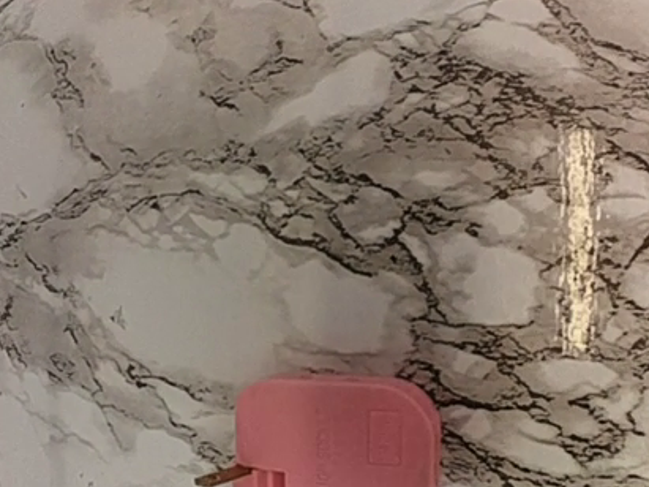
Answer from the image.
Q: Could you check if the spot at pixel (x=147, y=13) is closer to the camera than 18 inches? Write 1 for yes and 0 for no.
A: 1
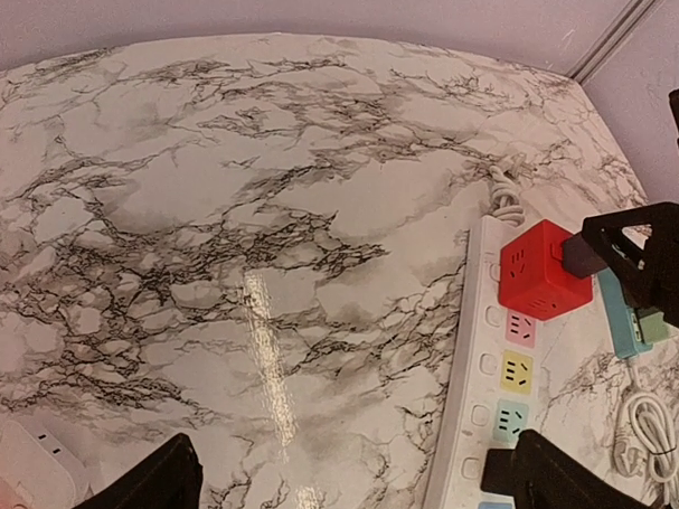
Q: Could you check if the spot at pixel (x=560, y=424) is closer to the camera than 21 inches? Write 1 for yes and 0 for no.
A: 1
